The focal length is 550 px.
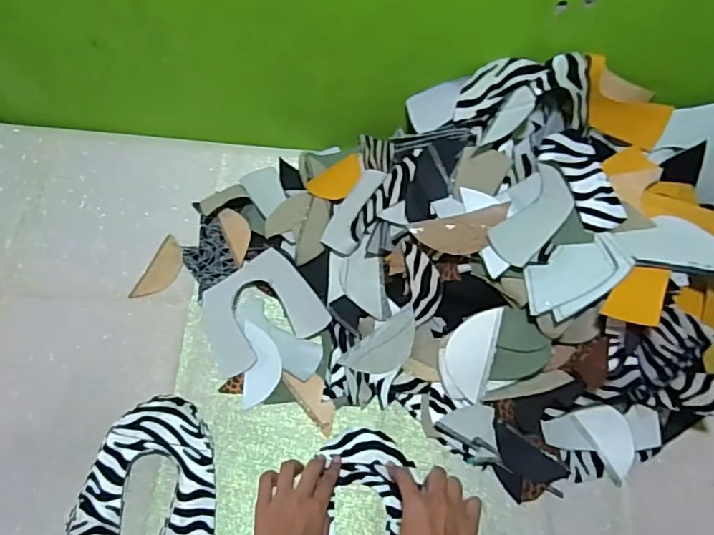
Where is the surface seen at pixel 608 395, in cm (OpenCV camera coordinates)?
(27.1, 14.2, 65.4)

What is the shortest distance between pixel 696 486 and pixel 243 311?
552 millimetres

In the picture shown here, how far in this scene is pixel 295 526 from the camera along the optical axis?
0.541 metres

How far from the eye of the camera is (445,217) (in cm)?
65.9

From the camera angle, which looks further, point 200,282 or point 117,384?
point 200,282

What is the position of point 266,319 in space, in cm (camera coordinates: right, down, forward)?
(-12.1, 6.8, 70.6)

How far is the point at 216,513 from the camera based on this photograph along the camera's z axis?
1.980 ft

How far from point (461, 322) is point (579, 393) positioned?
0.147 m

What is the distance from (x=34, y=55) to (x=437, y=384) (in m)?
0.692

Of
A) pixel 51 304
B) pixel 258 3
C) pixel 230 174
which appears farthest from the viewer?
pixel 230 174

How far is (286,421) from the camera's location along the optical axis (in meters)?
0.654

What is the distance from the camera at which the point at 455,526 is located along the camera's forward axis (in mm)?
558

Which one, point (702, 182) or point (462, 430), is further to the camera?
point (702, 182)

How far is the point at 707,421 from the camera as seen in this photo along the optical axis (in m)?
0.701

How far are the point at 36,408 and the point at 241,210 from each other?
36.5 cm

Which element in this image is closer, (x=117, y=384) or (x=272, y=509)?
(x=272, y=509)

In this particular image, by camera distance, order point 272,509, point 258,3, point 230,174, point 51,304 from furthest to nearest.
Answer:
point 230,174 > point 51,304 > point 258,3 > point 272,509

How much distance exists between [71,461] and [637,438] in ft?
2.125

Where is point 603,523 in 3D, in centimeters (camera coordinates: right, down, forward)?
(26.3, 28.1, 64.5)

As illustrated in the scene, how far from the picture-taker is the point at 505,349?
65.0 cm

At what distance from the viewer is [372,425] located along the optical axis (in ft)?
2.192

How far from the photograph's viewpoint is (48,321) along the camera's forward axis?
679 mm

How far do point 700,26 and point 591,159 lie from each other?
0.531ft
